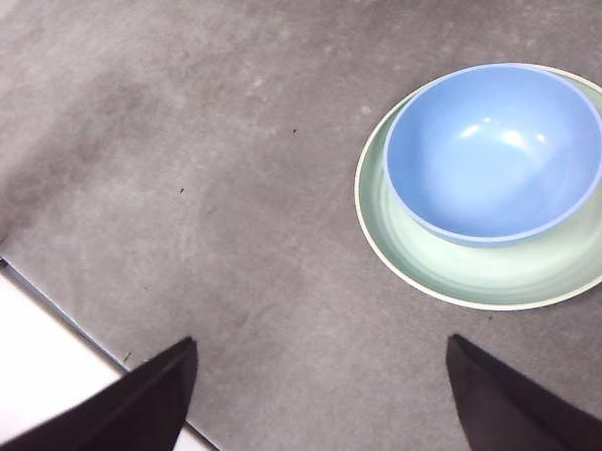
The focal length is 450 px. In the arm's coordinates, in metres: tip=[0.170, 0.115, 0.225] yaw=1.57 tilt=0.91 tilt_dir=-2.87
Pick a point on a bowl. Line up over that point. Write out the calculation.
Bowl: at (494, 152)
Where the gripper would land: (424, 431)
Offset right in the image ≈ 0.076 m
Offset up in the image ≈ 0.200 m
Image right, in the arm's axes = (cos(yaw), sin(yaw)) = (cos(1.57), sin(1.57)) = (0.001, 1.000)
Image up, in the arm's axes = (-sin(yaw), cos(yaw)) = (-1.000, 0.001)
Move = offset right · image right + offset up · image up = 0.076 · (0.001, 1.000) + 0.200 · (-1.000, 0.001) = (-0.200, 0.076) m
Target = tip + move = (0.170, 0.115) + (-0.200, 0.076) = (-0.030, 0.191) m
Distance to move = √((-0.200)² + 0.076²) = 0.214 m
Lined up to begin with (within 0.02 m)? 0.214 ≥ 0.02, so no
